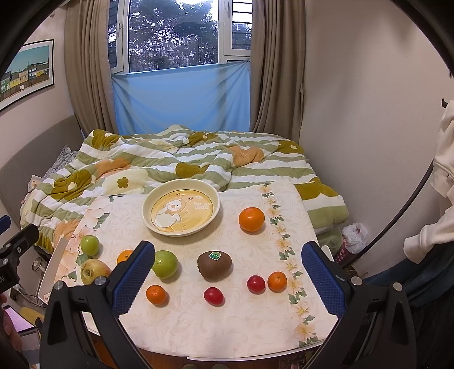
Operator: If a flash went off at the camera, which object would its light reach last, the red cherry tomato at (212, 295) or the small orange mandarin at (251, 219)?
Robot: The small orange mandarin.
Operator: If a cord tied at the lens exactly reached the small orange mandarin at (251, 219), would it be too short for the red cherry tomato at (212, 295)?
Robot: No.
